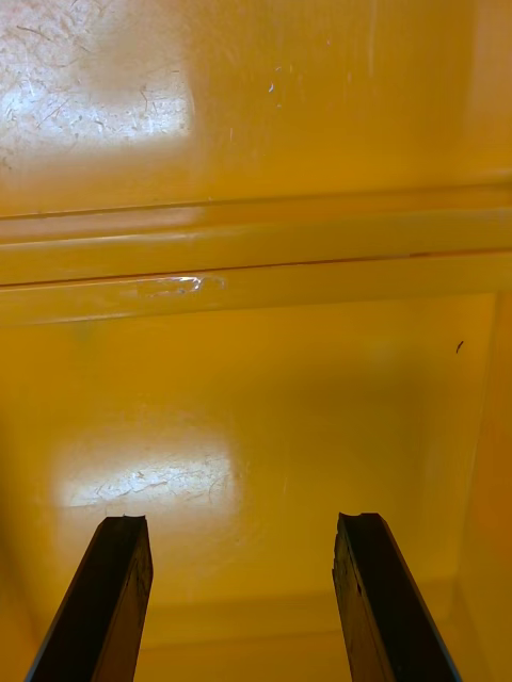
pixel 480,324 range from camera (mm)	229
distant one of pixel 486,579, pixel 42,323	pixel 486,579
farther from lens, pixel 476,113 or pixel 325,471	pixel 325,471
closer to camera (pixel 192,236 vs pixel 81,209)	pixel 192,236
